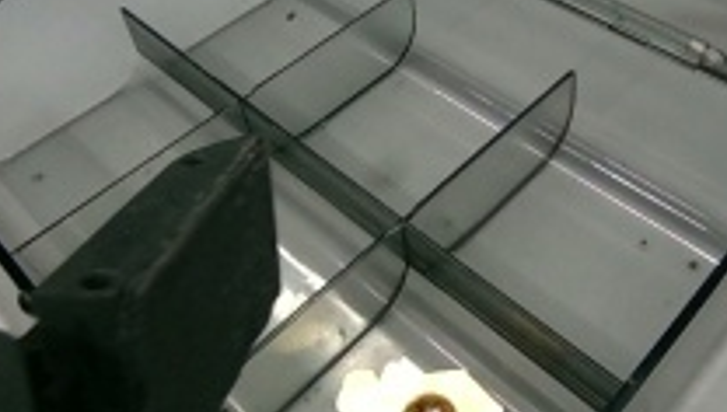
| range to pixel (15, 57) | 8.5 in. |
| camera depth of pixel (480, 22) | 7.8 in. |
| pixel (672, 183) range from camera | 7.0 in. |
